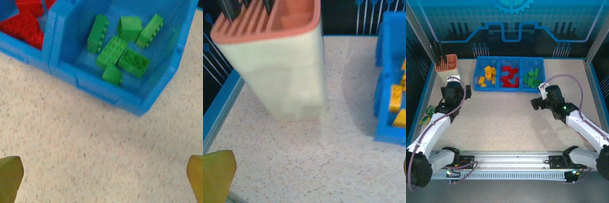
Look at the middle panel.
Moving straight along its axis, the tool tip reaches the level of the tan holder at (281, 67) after 14 cm.
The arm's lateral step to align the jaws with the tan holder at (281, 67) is 5 cm to the left.
